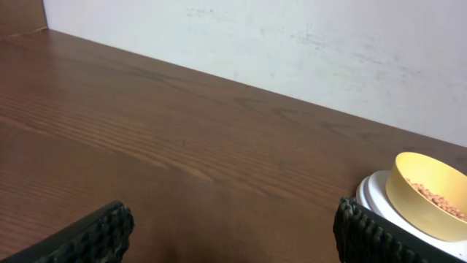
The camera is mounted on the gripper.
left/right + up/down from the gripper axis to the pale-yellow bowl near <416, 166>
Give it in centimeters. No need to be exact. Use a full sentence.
The sideways and vertical offset from the gripper's axis to the pale-yellow bowl near <416, 166> is 26 centimeters right and 12 centimeters down.

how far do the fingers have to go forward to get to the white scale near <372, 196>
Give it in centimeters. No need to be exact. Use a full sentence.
Ignoring sideways offset, the white scale near <372, 196> is ahead of the fingertips along the gripper's axis by 17 centimeters.

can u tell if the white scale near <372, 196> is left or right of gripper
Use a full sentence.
To line up with the white scale near <372, 196>, the gripper must shift right.

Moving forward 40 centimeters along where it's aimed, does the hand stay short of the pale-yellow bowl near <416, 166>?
No.

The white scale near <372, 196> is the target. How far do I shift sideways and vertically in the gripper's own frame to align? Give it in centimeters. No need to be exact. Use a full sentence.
In the tool frame, pointing the fingers straight at the white scale near <372, 196> calls for a shift of 18 centimeters right and 14 centimeters down.

